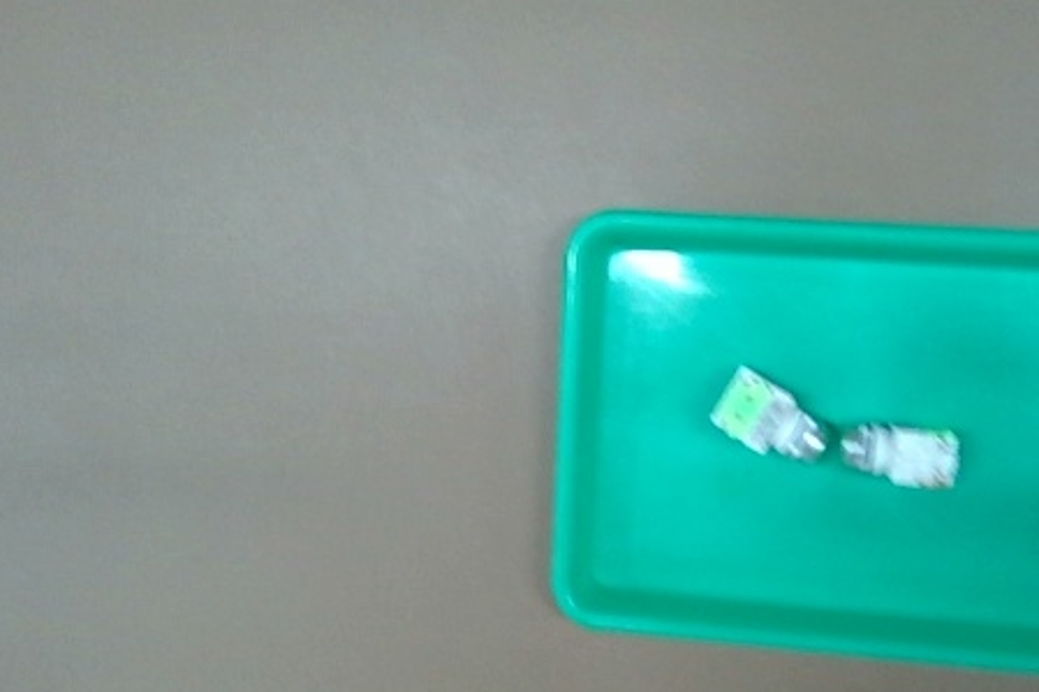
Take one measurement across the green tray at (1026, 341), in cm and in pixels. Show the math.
Real size ≈ 25.1 cm
Edge pixels: (847, 652), (875, 225)
Size in pixels = √((875 − 847)² + (652 − 225)²) = 428 px
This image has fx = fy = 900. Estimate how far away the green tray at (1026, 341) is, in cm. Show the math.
Depth = focal length × real size / size in pixels = 900 × 25.1 / 428 = 52.8 cm
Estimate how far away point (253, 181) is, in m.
0.56
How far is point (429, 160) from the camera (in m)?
0.54
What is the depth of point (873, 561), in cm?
54.9
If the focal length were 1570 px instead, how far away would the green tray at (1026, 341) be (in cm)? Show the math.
Depth = focal length × real size / size in pixels = 1570 × 25.1 / 428 = 92.1 cm
